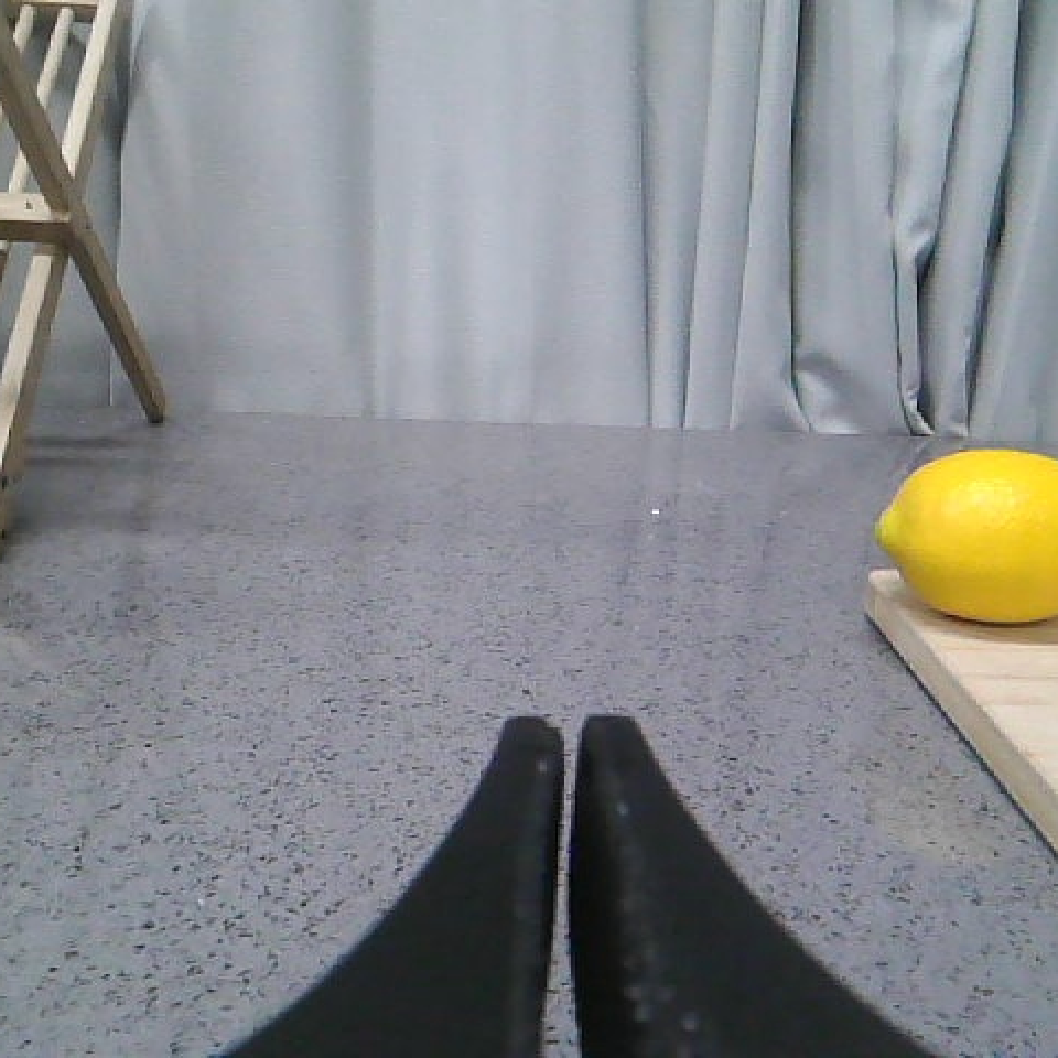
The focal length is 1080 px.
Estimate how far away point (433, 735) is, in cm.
35.2
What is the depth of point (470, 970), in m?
0.07
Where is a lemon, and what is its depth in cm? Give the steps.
Location: (999, 534)
Edges: (1005, 450), (1005, 622)
Apparent span = 622 - 450 = 172 px
True span ≈ 6.3 cm
Depth = focal length · true span / apparent span = 1080 · 6.3 / 172 = 39.6 cm
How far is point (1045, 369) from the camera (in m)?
0.80
